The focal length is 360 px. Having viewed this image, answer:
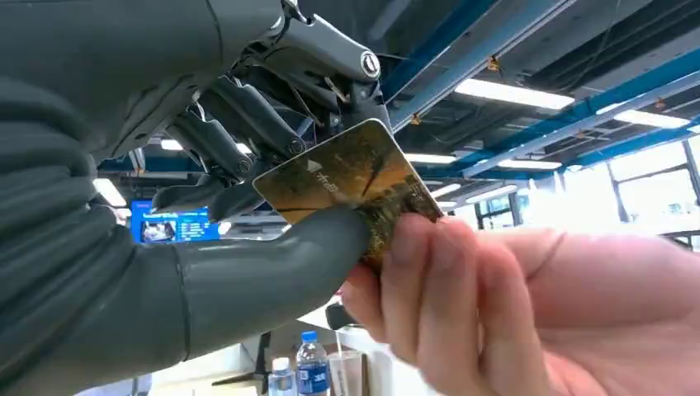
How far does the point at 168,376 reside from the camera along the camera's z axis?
1.257m

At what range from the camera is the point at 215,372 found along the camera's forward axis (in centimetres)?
131.2

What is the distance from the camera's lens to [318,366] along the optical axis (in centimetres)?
69.7

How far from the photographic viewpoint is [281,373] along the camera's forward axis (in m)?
0.716
